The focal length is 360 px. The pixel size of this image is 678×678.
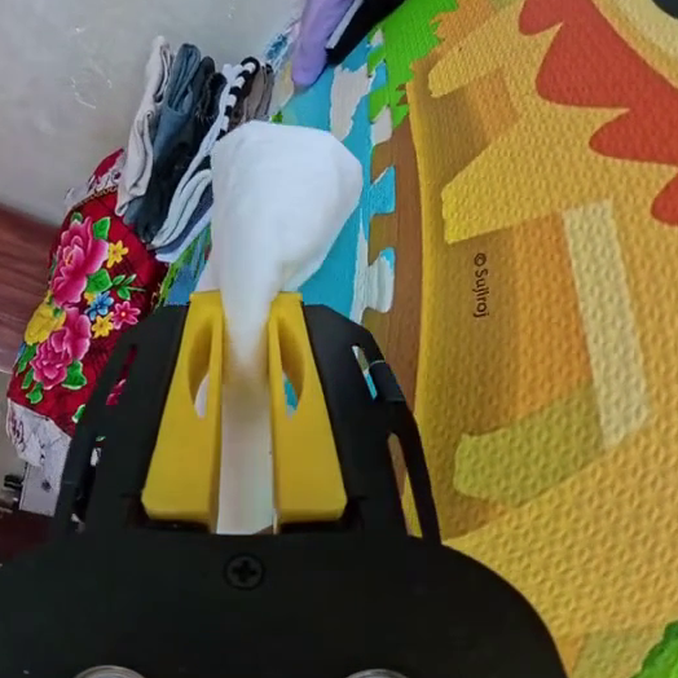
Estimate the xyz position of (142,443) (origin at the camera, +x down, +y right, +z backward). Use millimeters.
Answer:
(22, -39, -66)

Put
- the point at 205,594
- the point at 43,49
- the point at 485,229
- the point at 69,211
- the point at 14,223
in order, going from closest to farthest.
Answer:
1. the point at 205,594
2. the point at 485,229
3. the point at 43,49
4. the point at 69,211
5. the point at 14,223

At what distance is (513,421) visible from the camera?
196 millimetres

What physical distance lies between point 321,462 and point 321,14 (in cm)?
63.1

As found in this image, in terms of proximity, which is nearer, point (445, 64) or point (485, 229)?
point (485, 229)

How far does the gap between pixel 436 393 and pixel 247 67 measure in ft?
3.053

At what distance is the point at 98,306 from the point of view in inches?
36.17

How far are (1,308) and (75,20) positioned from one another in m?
1.441

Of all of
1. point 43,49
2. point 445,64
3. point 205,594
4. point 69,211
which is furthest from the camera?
point 69,211

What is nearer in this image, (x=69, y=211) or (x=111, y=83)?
(x=111, y=83)

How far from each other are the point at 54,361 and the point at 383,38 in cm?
118.7

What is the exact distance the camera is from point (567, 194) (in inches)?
7.69

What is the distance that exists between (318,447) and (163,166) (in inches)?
31.42

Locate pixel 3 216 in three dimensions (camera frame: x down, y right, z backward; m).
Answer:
(-0.626, -1.782, -1.312)

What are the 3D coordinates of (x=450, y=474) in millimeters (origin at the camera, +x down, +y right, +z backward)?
(81, 70, -214)

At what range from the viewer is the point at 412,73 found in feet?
1.123

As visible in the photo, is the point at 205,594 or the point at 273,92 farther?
the point at 273,92

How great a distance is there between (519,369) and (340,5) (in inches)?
21.58

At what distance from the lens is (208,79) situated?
694 millimetres

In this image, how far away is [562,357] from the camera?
18.3 cm

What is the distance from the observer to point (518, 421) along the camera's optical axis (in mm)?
194

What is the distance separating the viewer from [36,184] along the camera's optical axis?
1250 mm

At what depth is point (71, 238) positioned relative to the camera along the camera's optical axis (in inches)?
40.65
